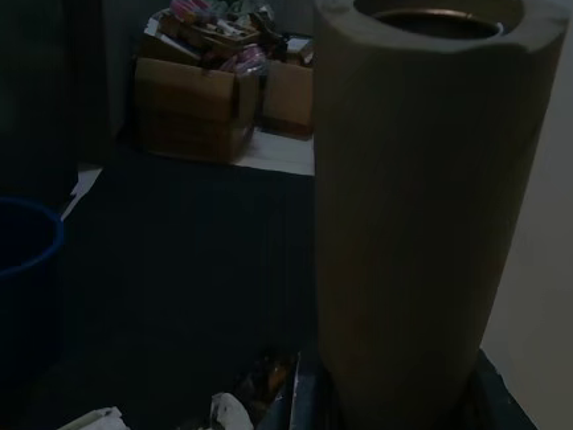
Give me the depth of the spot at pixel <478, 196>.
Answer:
2.3 in.
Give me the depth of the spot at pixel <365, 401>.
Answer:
2.9 in.
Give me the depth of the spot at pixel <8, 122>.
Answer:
39.9 in.
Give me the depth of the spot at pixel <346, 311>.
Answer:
2.6 in.
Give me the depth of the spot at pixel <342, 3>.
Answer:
2.6 in.
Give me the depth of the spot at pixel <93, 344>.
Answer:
36.6 in.
